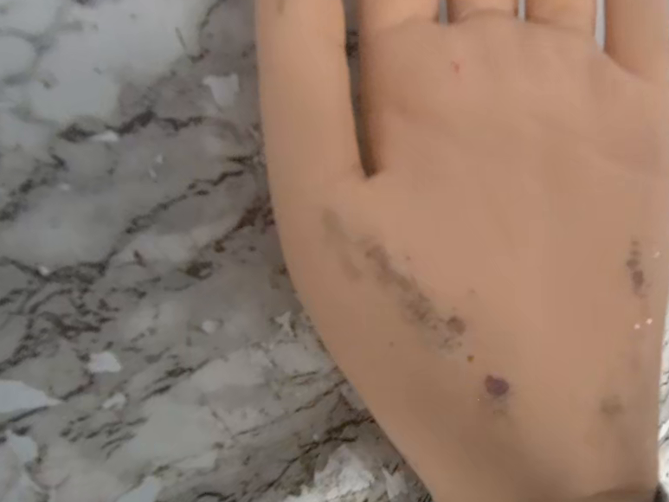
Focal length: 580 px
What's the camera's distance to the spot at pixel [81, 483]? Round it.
approx. 11 centimetres
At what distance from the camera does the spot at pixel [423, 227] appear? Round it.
approx. 12 centimetres
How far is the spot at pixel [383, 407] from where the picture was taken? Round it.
approx. 12 centimetres
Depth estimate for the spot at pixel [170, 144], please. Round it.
approx. 13 centimetres
